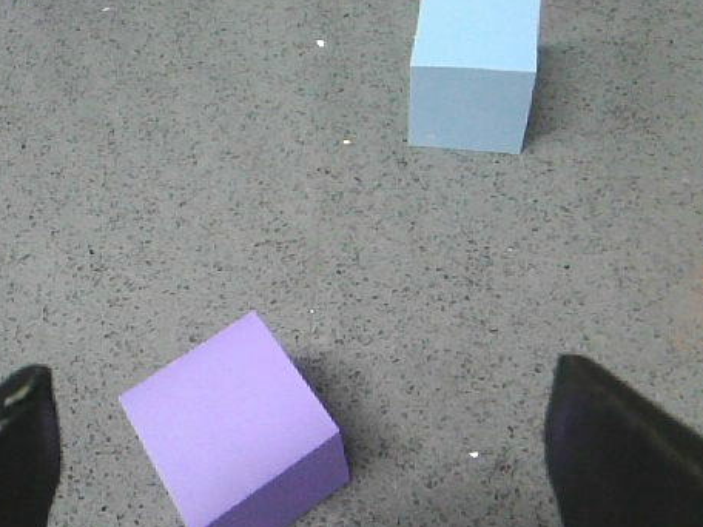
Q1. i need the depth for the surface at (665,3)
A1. 0.459 m

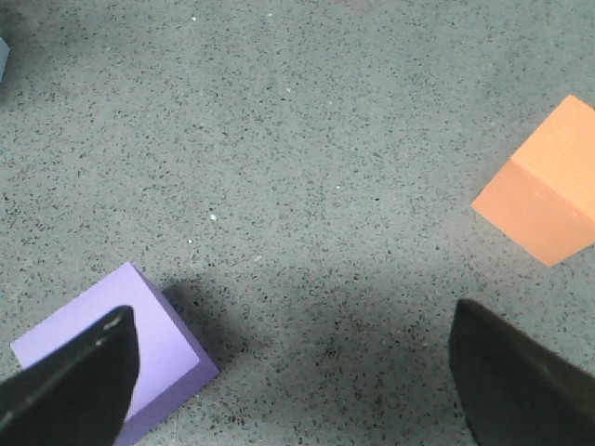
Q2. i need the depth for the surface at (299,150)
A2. 0.313 m

